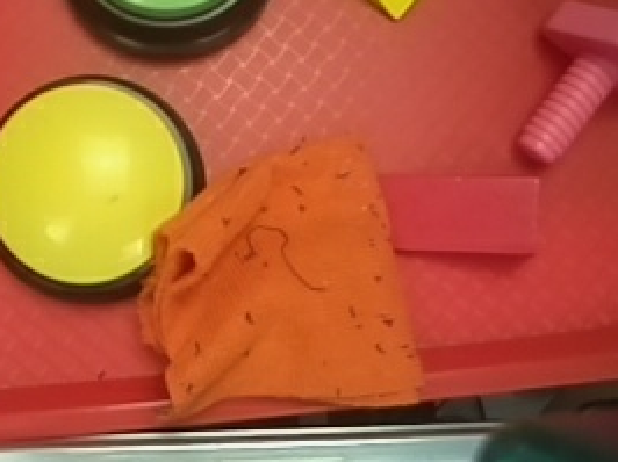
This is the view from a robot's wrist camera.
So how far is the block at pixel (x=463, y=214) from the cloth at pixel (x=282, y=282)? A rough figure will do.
approx 78 millimetres
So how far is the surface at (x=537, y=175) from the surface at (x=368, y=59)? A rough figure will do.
approx 83 millimetres
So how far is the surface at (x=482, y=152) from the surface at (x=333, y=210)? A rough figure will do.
approx 68 millimetres
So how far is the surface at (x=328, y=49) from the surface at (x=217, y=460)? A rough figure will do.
approx 166 millimetres
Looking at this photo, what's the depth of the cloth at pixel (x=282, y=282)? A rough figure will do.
Estimated at 271 millimetres.
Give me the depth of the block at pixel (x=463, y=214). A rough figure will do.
Maybe 302 millimetres.
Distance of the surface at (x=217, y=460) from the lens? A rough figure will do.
About 274 millimetres from the camera.
